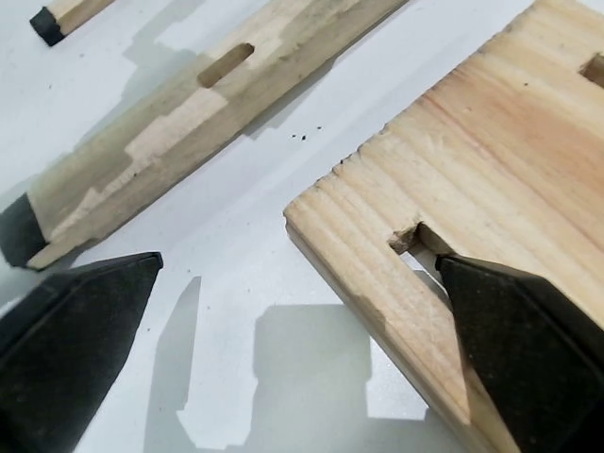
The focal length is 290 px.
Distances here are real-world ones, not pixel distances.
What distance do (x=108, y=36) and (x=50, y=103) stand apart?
0.189 ft

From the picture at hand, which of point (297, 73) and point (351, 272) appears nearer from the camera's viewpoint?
point (351, 272)

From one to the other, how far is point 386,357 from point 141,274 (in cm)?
8.6

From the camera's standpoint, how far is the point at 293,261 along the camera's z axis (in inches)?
4.66

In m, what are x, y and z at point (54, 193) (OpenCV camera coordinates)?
(-0.106, -0.021, 0.123)

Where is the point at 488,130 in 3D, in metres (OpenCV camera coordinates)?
(0.066, -0.040, 0.101)

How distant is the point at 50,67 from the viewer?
18.5 cm

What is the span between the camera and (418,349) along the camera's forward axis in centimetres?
8.4

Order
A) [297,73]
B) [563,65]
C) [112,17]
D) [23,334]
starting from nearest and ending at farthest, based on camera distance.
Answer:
1. [23,334]
2. [563,65]
3. [297,73]
4. [112,17]

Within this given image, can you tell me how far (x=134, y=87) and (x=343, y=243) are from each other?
0.158 metres

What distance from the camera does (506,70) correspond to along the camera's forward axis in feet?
0.350

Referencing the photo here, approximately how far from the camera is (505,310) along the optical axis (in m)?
0.066

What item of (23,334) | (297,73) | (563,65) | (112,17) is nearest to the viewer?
(23,334)

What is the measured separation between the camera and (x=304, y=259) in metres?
0.118

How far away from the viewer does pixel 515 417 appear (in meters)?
0.064

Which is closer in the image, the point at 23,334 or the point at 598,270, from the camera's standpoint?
the point at 23,334

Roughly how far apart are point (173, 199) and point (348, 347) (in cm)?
10.3

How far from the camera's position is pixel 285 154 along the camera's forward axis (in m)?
0.134

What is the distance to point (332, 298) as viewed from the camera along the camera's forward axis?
11.1 cm

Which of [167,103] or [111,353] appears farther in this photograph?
[167,103]

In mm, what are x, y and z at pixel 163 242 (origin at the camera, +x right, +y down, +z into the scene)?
(-62, 0, 131)

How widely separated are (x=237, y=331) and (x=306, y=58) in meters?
0.126

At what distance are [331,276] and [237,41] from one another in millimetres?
117
